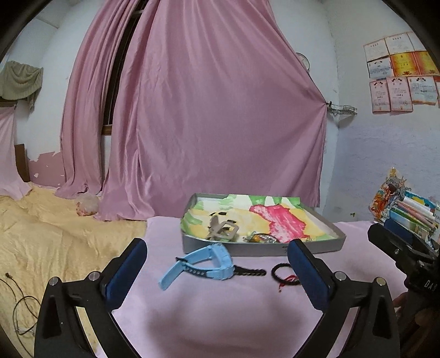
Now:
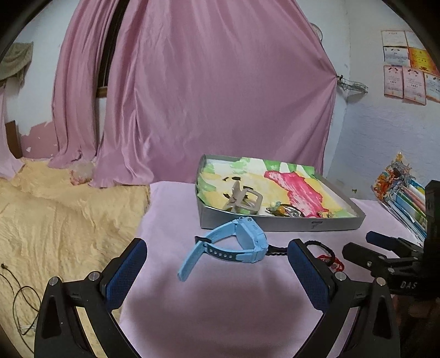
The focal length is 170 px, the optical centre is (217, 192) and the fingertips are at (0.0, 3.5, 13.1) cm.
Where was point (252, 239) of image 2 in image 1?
[219, 259]
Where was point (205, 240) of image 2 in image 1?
[182, 260]
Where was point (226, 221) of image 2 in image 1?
[201, 246]
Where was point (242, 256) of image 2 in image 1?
[211, 273]
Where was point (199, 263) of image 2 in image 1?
[179, 279]
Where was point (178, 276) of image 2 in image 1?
[159, 284]
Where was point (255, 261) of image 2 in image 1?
[224, 278]
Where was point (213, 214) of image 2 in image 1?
[192, 242]
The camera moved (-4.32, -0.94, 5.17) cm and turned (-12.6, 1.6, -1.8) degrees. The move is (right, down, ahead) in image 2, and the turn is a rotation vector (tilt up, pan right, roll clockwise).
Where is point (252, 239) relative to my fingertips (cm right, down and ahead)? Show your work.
Match in image 1: (219, 259)
Lens distortion: small
With the camera's turn undone = (219, 259) rotated by (12.6, -1.6, 1.8) degrees = (213, 219)
Parallax in x = 213 − 252 = -39 px
Pixels from centre = 213 − 217 = -4 px
Depth = (focal length × move right − pixels from centre × move ahead) / parallax = (170 × (-4.32) − (-4) × 5.17) / (-39) = (-734.4 − (-20.68)) / (-39) = -713.72 / (-39) = 18.3 cm
Right of the camera ≈ 4.0 cm
Down from the camera ≈ 5.3 cm
From the fingertips = (right, down, depth) − fingertips = (4.0, 5.3, 18.3) − (0.0, 3.5, 13.1) = (4.0, 1.8, 5.2) cm
Between the fingers? no
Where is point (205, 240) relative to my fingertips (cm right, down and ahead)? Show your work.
Match in image 1: (182, 260)
Lens distortion: too large to triangulate
Estimated depth ≈ 18.1 cm
Right of the camera ≈ -1.4 cm
Down from the camera ≈ 5.4 cm
From the fingertips = (right, down, depth) − fingertips = (-1.4, 5.4, 18.1) − (0.0, 3.5, 13.1) = (-1.4, 1.9, 5.0) cm
Between the fingers? no
